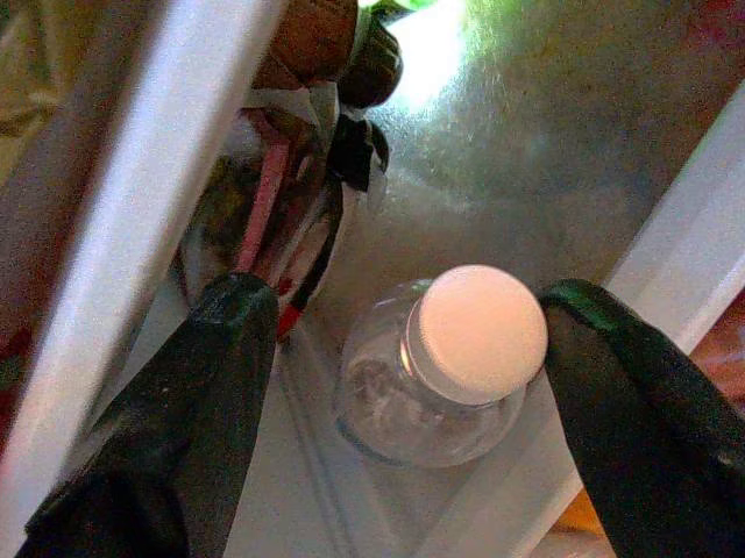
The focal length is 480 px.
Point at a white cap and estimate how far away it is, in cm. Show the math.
Position in the image: (477, 334)
Endpoints: (427, 385), (525, 287)
Span in the image = √((525 - 427)² + (385 - 287)²) = 139 px
Physical span ≈ 2.8 cm
Depth = focal length · physical span / span in the image = 480 · 2.8 / 139 = 9.7 cm
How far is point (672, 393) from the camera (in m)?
0.065
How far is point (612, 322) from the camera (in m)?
0.079
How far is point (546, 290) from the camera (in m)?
0.101
